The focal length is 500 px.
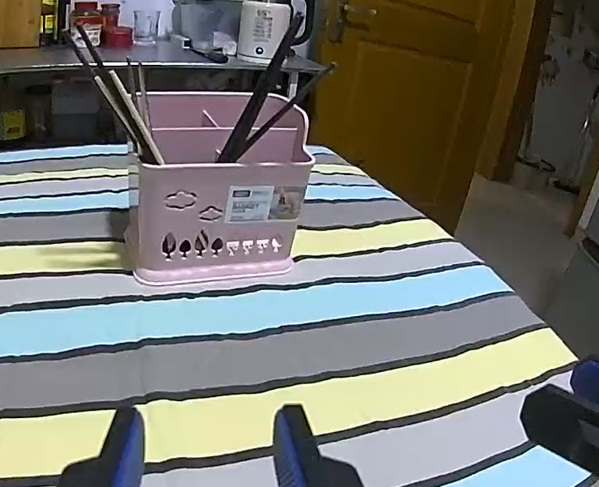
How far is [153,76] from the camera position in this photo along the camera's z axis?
153.7 centimetres

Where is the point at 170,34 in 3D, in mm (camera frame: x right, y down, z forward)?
(-415, -729, 1571)

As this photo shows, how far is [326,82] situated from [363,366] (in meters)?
1.34

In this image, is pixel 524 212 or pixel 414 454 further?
pixel 524 212

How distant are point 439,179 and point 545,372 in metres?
1.67

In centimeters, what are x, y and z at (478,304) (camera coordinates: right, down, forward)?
(17.3, 5.4, 45.3)

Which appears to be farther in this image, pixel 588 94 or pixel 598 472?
pixel 588 94

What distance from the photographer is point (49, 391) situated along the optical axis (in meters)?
0.28

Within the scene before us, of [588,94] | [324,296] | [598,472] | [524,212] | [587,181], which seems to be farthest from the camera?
[588,94]

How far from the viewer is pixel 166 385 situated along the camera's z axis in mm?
303

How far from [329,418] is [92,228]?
29.1 centimetres

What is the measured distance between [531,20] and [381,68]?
188.4 cm

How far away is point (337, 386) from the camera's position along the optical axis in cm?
33.4

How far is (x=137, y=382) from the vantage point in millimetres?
299

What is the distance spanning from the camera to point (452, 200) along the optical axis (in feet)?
6.84

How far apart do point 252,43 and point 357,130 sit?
0.53 meters

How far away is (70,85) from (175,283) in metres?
1.31

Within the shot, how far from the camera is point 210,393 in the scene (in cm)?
30.5

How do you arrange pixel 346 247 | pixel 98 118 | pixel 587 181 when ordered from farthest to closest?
pixel 587 181, pixel 98 118, pixel 346 247

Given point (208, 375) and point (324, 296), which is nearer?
point (208, 375)

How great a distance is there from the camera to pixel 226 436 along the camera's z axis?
280 millimetres

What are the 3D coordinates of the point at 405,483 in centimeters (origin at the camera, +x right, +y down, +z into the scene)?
(7.0, 14.2, 27.3)

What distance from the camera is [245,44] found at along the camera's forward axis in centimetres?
131.2
